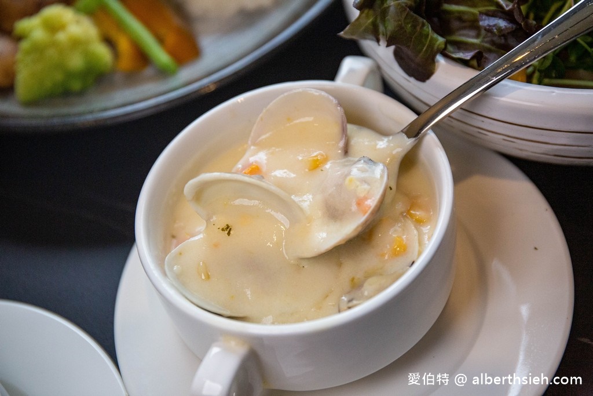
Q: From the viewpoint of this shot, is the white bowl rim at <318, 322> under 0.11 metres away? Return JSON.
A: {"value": false}
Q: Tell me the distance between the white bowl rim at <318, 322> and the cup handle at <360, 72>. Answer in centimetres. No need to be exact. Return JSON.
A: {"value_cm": 12}
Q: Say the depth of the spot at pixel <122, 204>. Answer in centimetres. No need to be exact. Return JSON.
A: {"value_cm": 36}
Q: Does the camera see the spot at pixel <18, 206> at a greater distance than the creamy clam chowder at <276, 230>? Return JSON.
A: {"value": true}
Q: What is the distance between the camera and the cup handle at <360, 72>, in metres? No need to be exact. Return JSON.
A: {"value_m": 0.32}
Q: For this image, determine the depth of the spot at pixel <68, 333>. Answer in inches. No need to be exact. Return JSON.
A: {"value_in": 12}
